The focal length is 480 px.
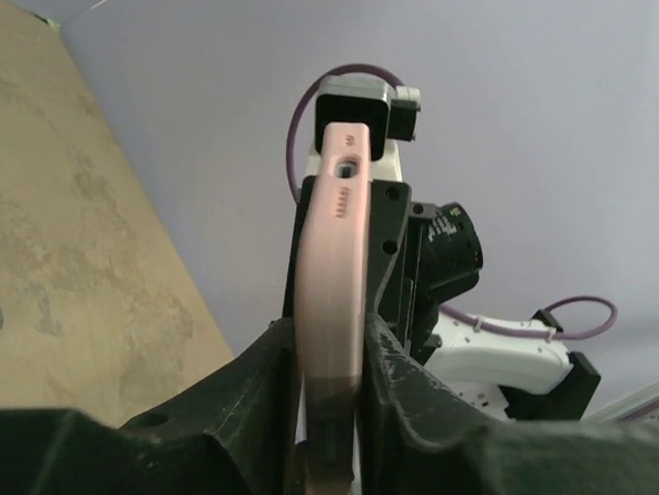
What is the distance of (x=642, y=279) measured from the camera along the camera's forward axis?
76.1cm

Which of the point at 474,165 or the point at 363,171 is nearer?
the point at 363,171

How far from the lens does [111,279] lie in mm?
580

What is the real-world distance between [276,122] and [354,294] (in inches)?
29.68

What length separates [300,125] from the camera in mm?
797

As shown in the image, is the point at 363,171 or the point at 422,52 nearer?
the point at 363,171

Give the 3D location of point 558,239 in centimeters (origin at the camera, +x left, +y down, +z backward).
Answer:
(-37.9, -1.4, -77.1)

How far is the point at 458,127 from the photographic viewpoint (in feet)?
2.542

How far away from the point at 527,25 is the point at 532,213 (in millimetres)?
305

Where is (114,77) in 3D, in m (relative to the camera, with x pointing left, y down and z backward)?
(0.365, -0.288, -0.826)

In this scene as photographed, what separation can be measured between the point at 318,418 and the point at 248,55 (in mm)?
798

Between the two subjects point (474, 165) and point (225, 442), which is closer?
point (225, 442)

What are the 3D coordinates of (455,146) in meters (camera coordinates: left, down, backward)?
(-0.208, -0.166, -0.777)

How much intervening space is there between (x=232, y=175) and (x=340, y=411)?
2.467 ft

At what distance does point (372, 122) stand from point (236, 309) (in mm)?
618

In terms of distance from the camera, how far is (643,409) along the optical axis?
0.757 m

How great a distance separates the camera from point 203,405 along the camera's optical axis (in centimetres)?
8.0

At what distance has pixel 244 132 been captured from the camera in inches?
31.89

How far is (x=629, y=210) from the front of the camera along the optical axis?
756 mm

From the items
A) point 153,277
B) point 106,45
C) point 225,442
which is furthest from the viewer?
point 106,45

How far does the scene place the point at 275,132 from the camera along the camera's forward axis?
80.5 cm

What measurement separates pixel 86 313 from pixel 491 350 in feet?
1.334

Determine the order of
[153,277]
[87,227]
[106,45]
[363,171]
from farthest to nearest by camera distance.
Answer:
[106,45] → [153,277] → [87,227] → [363,171]
